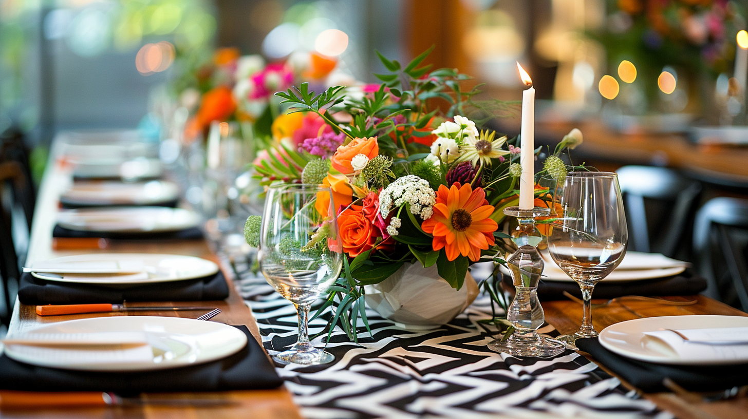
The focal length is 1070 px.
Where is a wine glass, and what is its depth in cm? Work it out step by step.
Pixel: (299, 256)
Edges: (295, 184), (306, 363)
Size in pixels = sqrt((306 - 295)^2 + (363 - 184)^2) = 179 px
True size ≈ 20.0 cm
Depth = focal length * true size / size in pixels = 1070 * 20.0 / 179 = 119.6 cm
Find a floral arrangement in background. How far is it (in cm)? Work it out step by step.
Pixel: (401, 176)
Edges: (257, 158), (544, 194)
Size in pixels = sqrt((544 - 257)^2 + (194 - 158)^2) = 289 px
True size ≈ 35.2 cm
Depth = focal length * true size / size in pixels = 1070 * 35.2 / 289 = 130.3 cm
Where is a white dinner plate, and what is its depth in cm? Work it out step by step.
Pixel: (119, 268)
Edges: (24, 269), (217, 266)
Size in pixels = sqrt((217 - 24)^2 + (269 - 266)^2) = 193 px
True size ≈ 27.0 cm
Depth = focal length * true size / size in pixels = 1070 * 27.0 / 193 = 149.7 cm
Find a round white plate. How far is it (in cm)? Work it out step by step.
Pixel: (159, 334)
Edges: (4, 349), (244, 338)
Size in pixels = sqrt((244 - 4)^2 + (349 - 338)^2) = 240 px
True size ≈ 26.6 cm
Depth = focal length * true size / size in pixels = 1070 * 26.6 / 240 = 118.6 cm
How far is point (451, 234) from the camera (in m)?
1.246
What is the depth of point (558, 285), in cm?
148.4
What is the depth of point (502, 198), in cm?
130.3
